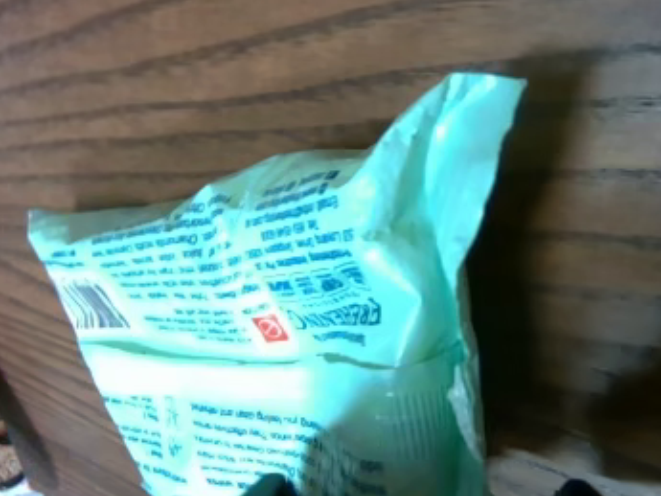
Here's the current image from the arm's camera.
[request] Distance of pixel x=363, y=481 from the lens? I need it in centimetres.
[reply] Approx. 9 centimetres
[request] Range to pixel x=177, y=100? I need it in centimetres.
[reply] Approx. 13 centimetres
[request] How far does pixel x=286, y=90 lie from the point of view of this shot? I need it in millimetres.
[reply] Approx. 111 millimetres
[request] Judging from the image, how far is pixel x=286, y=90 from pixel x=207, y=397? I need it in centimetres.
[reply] Approx. 6 centimetres
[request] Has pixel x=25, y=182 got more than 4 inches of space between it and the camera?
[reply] Yes
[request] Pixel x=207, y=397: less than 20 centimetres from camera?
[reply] Yes
